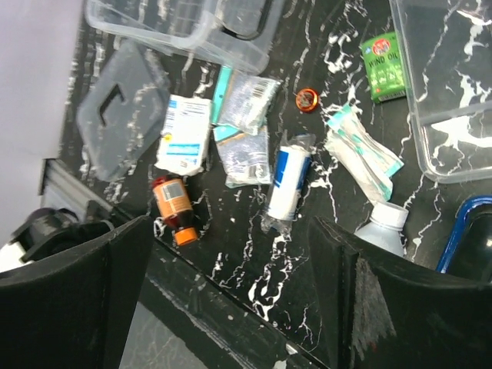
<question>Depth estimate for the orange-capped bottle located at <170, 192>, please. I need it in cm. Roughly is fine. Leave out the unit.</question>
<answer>42</answer>
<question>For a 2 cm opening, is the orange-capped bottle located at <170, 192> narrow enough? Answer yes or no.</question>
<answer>No</answer>
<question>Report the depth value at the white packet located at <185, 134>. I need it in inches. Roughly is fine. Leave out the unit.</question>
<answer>17</answer>
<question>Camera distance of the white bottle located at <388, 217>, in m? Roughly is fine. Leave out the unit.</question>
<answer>0.27</answer>
